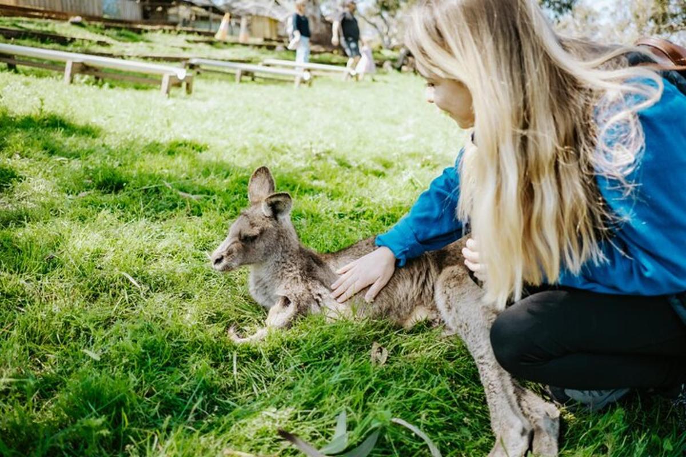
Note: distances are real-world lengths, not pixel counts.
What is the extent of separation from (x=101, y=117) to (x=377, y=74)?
14704mm

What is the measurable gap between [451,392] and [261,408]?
0.82 meters

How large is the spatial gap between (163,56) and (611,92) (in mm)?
13953

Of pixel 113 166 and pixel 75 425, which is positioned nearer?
pixel 75 425

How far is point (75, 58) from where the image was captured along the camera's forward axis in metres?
8.78

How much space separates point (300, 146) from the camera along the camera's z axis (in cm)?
589

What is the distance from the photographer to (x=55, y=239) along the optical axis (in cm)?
317

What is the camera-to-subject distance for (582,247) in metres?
1.93

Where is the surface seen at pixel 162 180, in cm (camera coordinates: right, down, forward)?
(-141, -38, 422)

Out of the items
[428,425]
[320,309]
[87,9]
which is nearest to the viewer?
[428,425]

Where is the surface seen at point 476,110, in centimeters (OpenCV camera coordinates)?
(45, -40, 181)

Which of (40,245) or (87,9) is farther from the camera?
(87,9)

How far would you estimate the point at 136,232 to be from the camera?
3430 millimetres

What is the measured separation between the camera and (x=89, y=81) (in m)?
9.08

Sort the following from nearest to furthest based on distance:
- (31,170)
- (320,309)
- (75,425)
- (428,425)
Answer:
(75,425)
(428,425)
(320,309)
(31,170)

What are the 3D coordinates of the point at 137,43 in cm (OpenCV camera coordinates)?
(-712, -643, 1869)

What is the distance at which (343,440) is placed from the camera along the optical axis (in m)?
1.92

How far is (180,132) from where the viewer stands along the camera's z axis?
588 cm

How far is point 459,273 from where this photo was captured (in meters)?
2.82

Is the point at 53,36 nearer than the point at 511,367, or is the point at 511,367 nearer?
the point at 511,367

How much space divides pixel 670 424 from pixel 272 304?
196 cm

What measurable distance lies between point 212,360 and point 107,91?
696cm

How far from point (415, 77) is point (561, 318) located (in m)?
17.9
